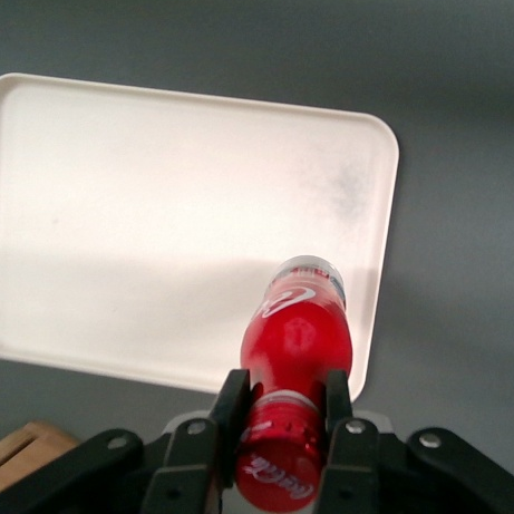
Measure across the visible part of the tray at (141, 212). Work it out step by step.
Physical size ≈ 27.1 cm
Edge pixels: (159, 382), (193, 94)
Size in pixels = sqrt((193 - 159)^2 + (382 - 94)^2) = 290 px
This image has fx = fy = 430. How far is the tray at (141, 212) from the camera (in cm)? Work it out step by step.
Depth = focal length * physical size / size in pixels = 430 * 27.1 / 290 = 40.2 cm
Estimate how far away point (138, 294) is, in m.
0.404
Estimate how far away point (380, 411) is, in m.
0.404
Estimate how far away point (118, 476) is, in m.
0.098
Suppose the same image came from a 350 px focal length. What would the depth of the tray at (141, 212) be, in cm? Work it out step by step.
Depth = focal length * physical size / size in pixels = 350 * 27.1 / 290 = 32.7 cm
